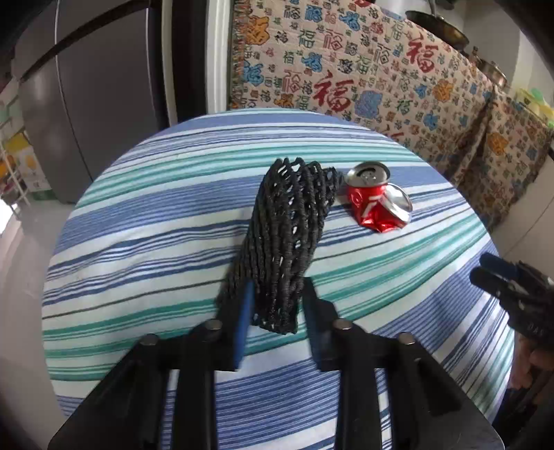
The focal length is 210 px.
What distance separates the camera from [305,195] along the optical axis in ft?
0.409

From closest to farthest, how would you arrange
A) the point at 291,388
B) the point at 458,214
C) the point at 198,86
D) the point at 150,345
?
1. the point at 150,345
2. the point at 291,388
3. the point at 458,214
4. the point at 198,86

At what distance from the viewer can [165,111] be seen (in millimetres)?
494

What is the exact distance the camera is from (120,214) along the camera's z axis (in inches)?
7.17

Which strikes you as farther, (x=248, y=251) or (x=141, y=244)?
(x=141, y=244)

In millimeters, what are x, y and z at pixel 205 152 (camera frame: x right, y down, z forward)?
(-94, -103, 266)

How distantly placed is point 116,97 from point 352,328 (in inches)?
29.49

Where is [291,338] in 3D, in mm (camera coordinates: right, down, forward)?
(11, 77, 136)

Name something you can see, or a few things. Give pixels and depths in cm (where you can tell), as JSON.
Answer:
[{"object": "crushed red soda can", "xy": [375, 203], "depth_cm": 20.4}, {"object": "black foam net sleeve", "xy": [291, 235]}, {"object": "striped round table", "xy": [155, 242], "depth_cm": 16.9}]

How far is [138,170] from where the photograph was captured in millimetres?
231

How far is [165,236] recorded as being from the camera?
174mm

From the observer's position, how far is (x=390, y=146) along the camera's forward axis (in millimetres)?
372

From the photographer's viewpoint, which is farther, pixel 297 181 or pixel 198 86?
pixel 198 86

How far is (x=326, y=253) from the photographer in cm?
18.5

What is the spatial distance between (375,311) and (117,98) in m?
0.768

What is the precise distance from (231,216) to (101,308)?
0.147m

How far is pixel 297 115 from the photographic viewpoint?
39.0 centimetres

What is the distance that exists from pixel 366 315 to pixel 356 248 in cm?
6.7
